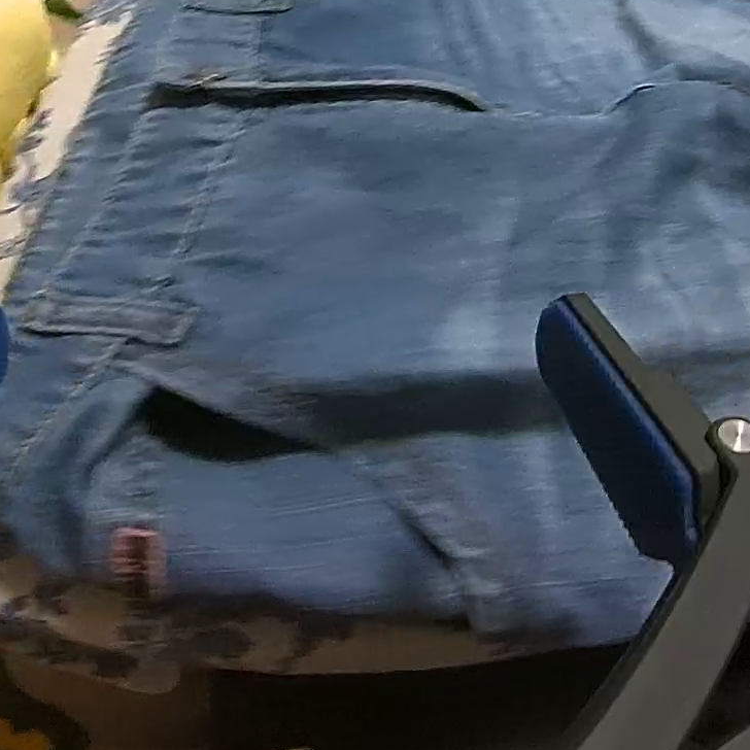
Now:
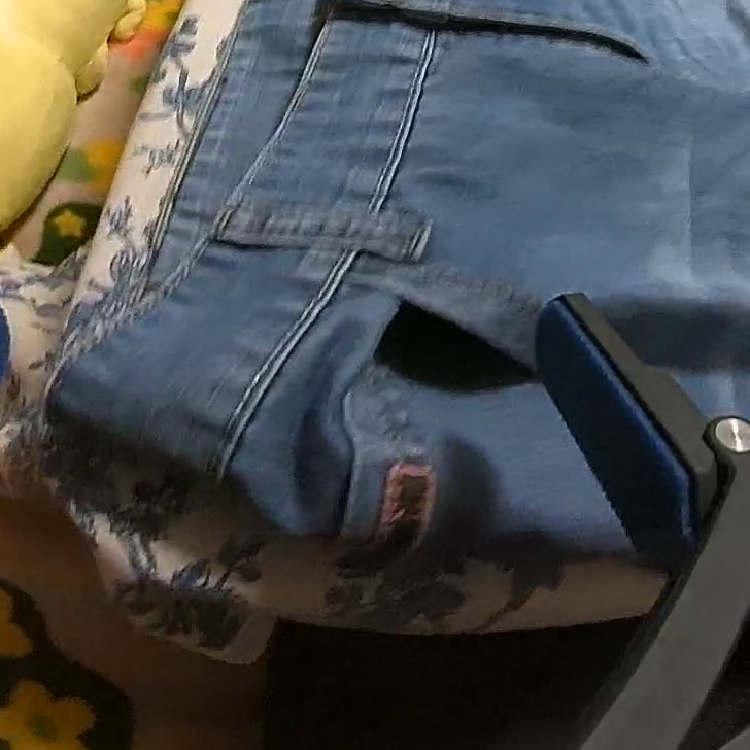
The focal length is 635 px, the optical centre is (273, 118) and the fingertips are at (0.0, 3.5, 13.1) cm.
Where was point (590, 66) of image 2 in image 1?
[405, 123]
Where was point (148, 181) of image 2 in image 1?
out of view
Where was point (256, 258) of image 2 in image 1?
[51, 344]
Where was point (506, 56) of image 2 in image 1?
[309, 126]
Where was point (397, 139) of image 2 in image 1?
[188, 224]
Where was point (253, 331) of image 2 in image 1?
[29, 410]
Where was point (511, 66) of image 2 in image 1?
[314, 136]
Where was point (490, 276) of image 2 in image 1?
[242, 357]
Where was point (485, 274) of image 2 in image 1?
[238, 355]
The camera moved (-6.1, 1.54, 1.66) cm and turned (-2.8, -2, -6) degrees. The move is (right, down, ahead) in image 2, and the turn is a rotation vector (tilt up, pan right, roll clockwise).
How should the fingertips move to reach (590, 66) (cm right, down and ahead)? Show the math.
In image 1: (405, 123)
Lens distortion: too large to triangulate
Estimated depth ~ 22.3 cm
Right of the camera ~ 12.3 cm
Down from the camera ~ -2.0 cm
Offset = (right, down, depth) - fingertips = (12.3, -2.0, 22.3) - (0.0, 3.5, 13.1) = (12.3, -5.5, 9.2) cm
Between the fingers? no
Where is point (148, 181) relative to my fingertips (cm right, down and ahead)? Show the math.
In image 1: out of view, so can't triangulate
Estimated depth ~ 20.0 cm
Right of the camera = (x - centre x) * depth / focal length = (148 - 273) * 20.0 / 635 = -3.9 cm
Down from the camera = (y - centre y) * depth / focal length = (181 - 118) * 20.0 / 635 = 2.0 cm
Offset = (right, down, depth) - fingertips = (-3.9, 2.0, 20.0) - (0.0, 3.5, 13.1) = (-3.9, -1.5, 6.9) cm
Between the fingers? no
